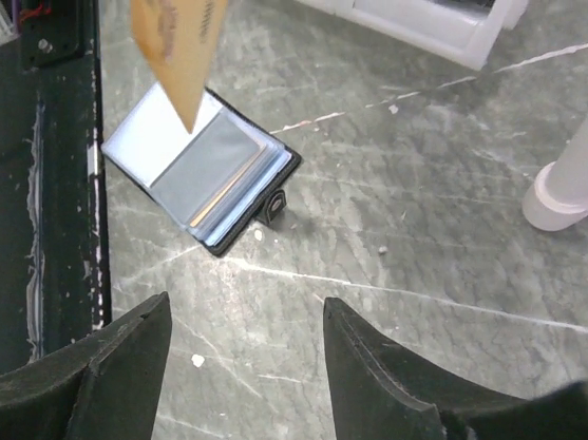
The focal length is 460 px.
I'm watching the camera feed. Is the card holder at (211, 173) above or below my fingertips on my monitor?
Above.
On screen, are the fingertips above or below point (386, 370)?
Above.
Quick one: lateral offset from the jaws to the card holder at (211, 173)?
3.5 centimetres to the left.
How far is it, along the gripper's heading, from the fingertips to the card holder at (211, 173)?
19.9 centimetres.
